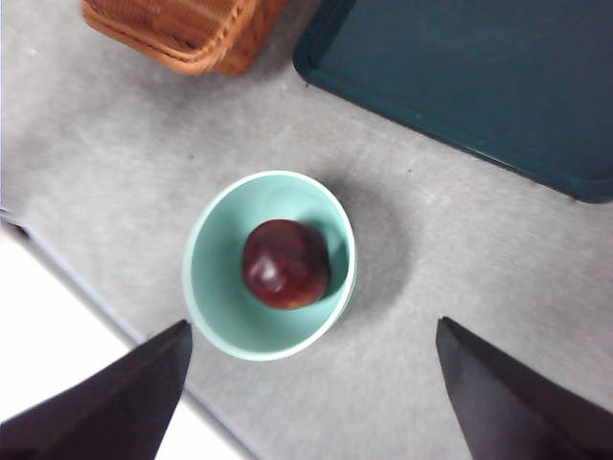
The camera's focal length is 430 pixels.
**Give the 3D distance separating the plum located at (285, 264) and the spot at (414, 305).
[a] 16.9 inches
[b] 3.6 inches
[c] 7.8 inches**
[b]

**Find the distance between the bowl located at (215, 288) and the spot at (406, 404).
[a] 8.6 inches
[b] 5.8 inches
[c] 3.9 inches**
[b]

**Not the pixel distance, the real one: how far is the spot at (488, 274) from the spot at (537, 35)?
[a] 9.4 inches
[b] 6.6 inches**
[b]

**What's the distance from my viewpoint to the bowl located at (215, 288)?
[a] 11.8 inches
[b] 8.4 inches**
[a]

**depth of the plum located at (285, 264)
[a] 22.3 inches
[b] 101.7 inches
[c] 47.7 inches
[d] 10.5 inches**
[d]

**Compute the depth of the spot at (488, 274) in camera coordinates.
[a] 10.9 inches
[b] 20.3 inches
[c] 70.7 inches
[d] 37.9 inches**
[a]

